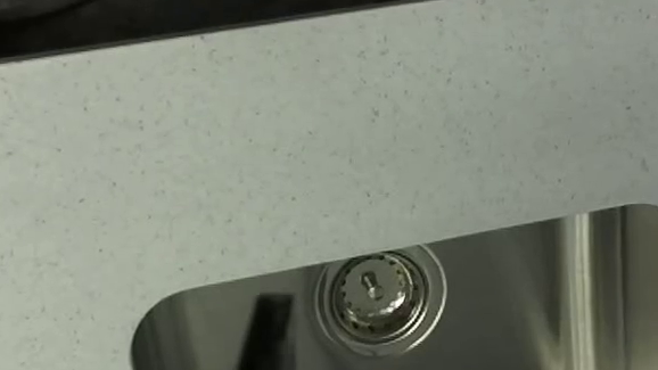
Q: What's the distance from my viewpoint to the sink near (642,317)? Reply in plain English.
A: From the lens, the sink near (642,317) is about 659mm away.
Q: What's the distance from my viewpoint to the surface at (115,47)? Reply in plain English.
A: From the lens, the surface at (115,47) is about 467mm away.
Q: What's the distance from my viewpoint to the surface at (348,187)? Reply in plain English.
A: From the lens, the surface at (348,187) is about 513mm away.
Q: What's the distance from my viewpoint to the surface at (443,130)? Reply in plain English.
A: From the lens, the surface at (443,130) is about 513mm away.
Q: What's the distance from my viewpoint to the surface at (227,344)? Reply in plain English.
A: From the lens, the surface at (227,344) is about 692mm away.
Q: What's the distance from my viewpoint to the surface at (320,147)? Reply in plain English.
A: From the lens, the surface at (320,147) is about 503mm away.
